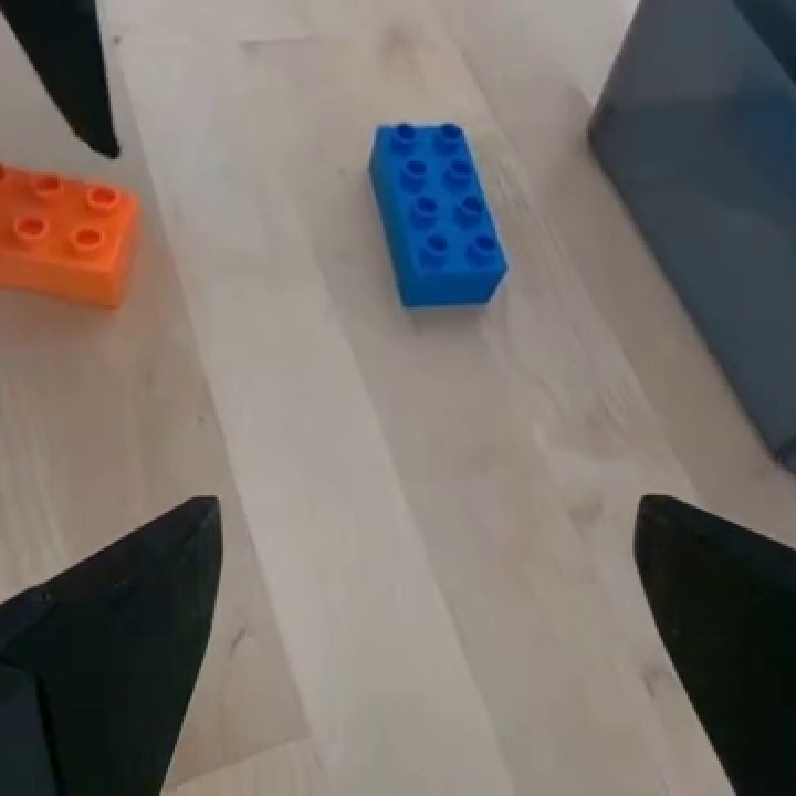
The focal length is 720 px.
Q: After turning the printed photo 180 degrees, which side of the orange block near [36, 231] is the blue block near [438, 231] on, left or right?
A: left
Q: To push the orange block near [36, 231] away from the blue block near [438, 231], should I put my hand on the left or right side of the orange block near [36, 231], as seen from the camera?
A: right
